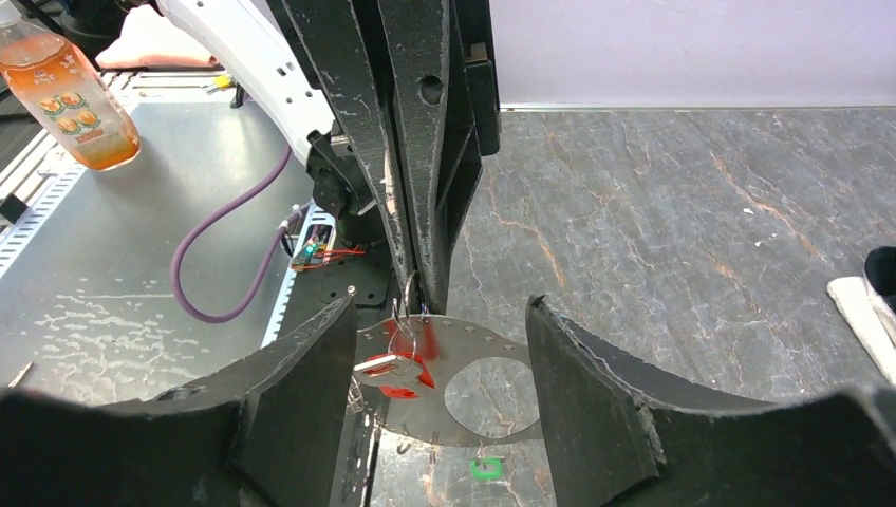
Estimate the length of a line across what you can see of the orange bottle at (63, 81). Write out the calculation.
Actual size ≈ 8.9 cm
Endpoints: (29, 112), (88, 60)
Size in pixels = √((88 - 29)² + (112 - 60)²) = 79 px
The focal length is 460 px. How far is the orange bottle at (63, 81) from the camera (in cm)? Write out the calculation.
Depth = focal length × actual size / size in pixels = 460 × 8.9 / 79 = 51.8 cm
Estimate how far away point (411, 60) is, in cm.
14.3
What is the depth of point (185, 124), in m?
0.672
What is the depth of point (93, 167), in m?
0.606
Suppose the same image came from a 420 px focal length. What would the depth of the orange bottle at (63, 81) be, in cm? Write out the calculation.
Depth = focal length × actual size / size in pixels = 420 × 8.9 / 79 = 47.3 cm
